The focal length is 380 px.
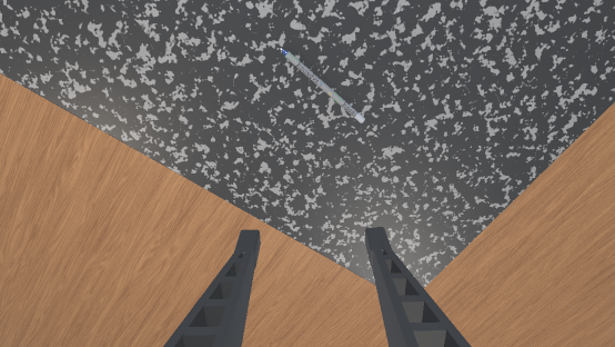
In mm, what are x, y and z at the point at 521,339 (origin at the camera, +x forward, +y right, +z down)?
(1635, 933, 723)

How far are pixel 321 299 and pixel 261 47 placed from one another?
132.0 cm

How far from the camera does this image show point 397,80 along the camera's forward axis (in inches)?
16.05

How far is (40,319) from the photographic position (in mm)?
1583

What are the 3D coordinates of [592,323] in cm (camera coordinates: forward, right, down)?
(159.5, 121.5, 63.6)

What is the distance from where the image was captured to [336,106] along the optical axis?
419 mm

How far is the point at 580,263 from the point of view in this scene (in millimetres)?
1464

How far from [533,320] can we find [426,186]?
151.7 cm

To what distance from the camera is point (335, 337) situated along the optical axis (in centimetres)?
162.7

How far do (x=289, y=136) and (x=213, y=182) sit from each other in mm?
111

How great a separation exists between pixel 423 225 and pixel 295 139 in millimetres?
201

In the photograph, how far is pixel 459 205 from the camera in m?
0.472

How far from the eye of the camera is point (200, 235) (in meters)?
1.409

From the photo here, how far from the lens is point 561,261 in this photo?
1.462 m
